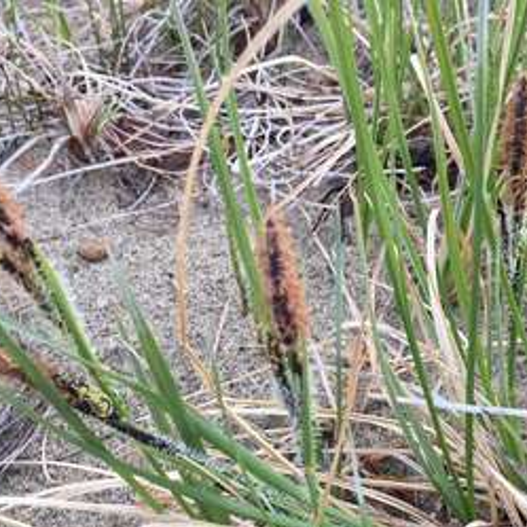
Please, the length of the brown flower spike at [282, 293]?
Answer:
2.9cm
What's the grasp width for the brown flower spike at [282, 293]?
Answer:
0.7cm
